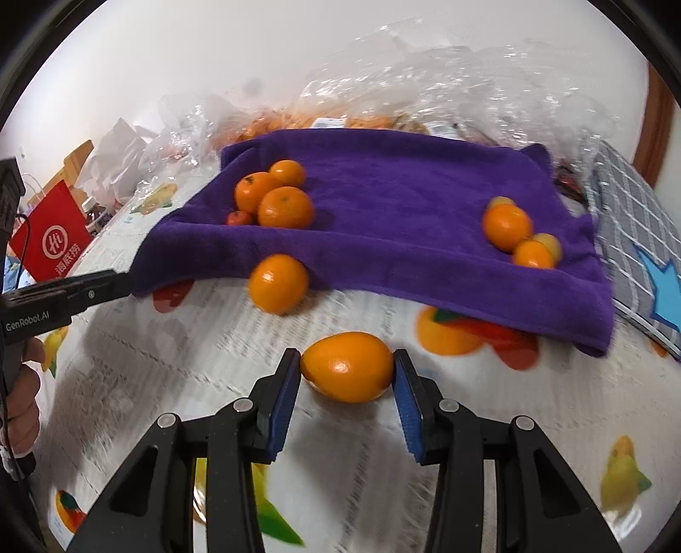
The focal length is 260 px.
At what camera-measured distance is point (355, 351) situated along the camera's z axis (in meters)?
0.107

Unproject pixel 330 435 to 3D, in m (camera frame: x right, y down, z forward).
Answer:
(-0.007, 0.070, 0.112)

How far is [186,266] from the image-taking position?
173 mm

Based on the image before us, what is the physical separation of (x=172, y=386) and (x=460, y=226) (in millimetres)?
237

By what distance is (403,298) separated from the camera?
0.155 metres

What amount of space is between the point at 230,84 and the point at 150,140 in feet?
1.024

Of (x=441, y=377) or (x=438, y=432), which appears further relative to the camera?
(x=441, y=377)

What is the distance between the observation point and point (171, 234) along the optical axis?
0.162 metres

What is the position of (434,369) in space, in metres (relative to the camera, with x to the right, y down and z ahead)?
(0.047, 0.043, 0.130)

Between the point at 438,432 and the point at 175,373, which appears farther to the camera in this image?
the point at 175,373

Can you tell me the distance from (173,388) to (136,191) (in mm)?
300

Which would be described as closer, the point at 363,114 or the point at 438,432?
the point at 438,432

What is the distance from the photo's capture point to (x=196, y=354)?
0.141 metres

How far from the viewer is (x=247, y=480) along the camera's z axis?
0.163 ft

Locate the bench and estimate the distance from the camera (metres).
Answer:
[170,366], 0.135 metres

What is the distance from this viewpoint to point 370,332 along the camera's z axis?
0.147 metres

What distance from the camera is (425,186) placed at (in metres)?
0.237

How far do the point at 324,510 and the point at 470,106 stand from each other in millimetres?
427

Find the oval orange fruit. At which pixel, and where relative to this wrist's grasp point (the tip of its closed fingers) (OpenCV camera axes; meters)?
[347, 367], offset (0.000, -0.005, -0.026)
